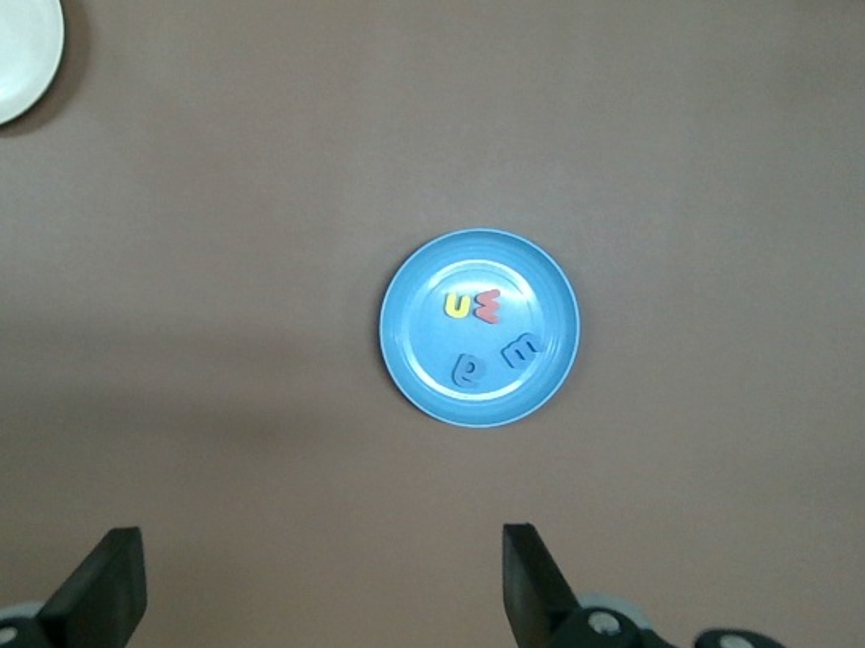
Tell me if the blue plate would slide into a 90 millimeters opening without touching the sides.
Answer:
no
How far away does the blue plate sit from the point where this was shot, in millimetres? Reply in plain English.
Answer:
In camera coordinates, the blue plate has a depth of 619 millimeters.
